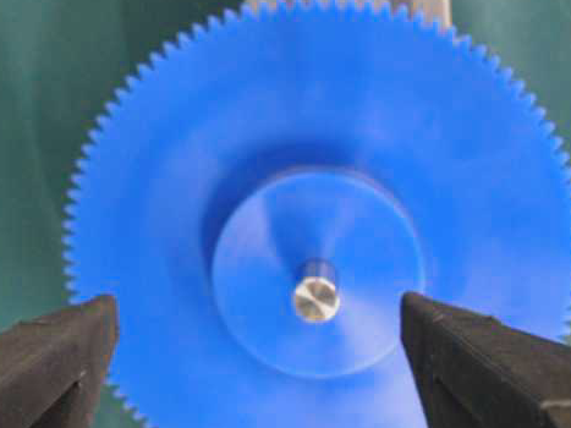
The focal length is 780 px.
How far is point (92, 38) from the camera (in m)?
0.263
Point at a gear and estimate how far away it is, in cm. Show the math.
Position in the image: (313, 160)
Edges: (140, 418), (492, 57)
Size in the image = √((492 − 140)² + (418 − 57)²) = 504 px
Physical size ≈ 15.2 cm
Depth = focal length × physical size ÷ size in the image = 780 × 15.2 ÷ 504 = 23.5 cm
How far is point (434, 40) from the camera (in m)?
0.212
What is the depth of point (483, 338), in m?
0.124
